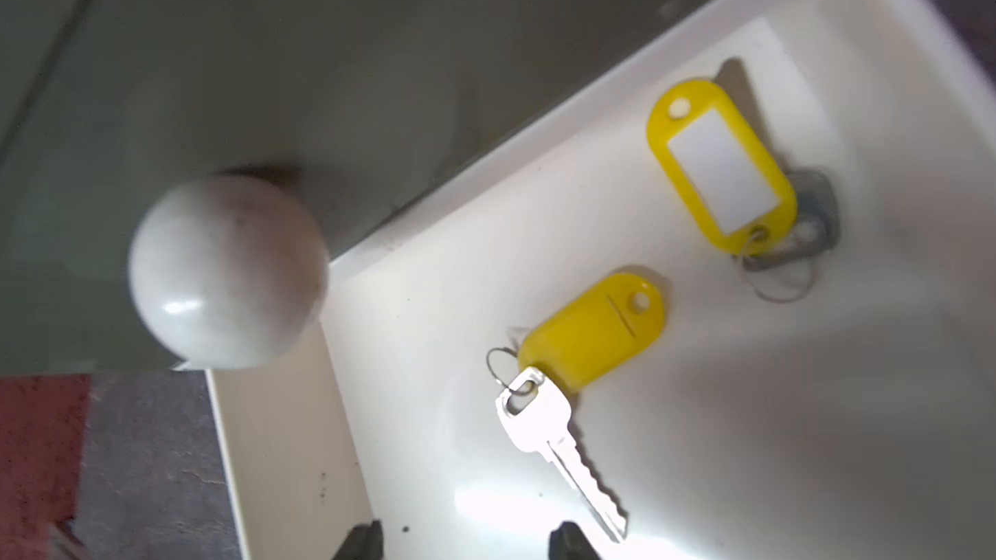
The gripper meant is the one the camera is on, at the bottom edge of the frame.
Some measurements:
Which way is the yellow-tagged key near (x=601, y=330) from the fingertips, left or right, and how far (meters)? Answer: Roughly 0.042 meters right for the yellow-tagged key near (x=601, y=330).
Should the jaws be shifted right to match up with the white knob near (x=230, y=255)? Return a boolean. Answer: false
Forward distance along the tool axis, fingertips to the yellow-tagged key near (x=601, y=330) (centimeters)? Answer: 5.7 centimeters forward.
